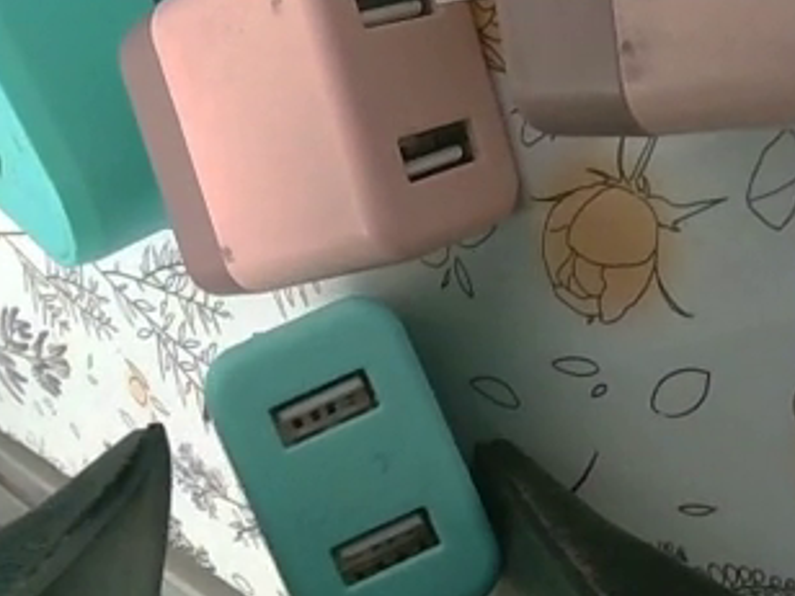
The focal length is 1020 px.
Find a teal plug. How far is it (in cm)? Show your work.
Pixel: (354, 478)
Edge pixels: (257, 519), (450, 432)
Size in the image = √((450 − 257)² + (519 − 432)²) = 212 px
Physical size ≈ 2.7 cm
Distance from the camera = focal length × physical size ÷ size in the image = 1020 × 2.7 ÷ 212 = 13.0 cm
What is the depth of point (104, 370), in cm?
25.7
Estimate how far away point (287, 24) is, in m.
0.11
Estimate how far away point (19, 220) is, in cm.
18.4
